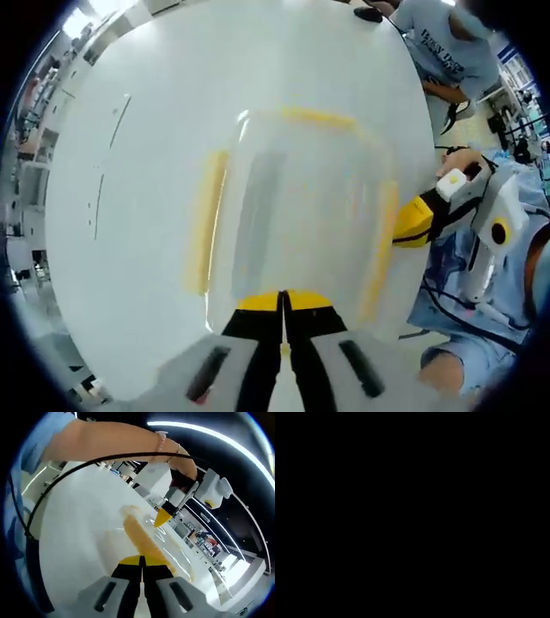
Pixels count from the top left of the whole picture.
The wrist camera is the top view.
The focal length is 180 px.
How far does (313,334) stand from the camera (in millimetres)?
57

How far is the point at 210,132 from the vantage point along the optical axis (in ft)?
0.684

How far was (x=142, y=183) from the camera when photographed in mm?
208

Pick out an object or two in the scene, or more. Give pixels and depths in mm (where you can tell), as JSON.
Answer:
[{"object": "clear plastic storage box", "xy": [300, 215]}, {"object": "light blue shirt", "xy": [451, 42]}, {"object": "white table", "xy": [146, 215], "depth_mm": 205}]

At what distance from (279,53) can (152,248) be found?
1.148 feet

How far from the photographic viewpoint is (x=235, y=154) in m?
0.206

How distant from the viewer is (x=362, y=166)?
201 millimetres

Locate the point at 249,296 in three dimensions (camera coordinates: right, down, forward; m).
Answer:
(-0.036, 0.108, 0.195)

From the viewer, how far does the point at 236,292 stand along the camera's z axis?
0.196 meters

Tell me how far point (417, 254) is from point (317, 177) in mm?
178

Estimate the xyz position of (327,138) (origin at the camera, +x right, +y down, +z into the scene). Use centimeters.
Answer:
(5.8, -8.0, 20.4)

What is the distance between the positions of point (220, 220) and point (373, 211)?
0.181 metres

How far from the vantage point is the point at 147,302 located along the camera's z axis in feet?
0.648

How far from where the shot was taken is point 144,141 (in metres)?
0.212

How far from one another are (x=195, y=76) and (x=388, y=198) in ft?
1.109
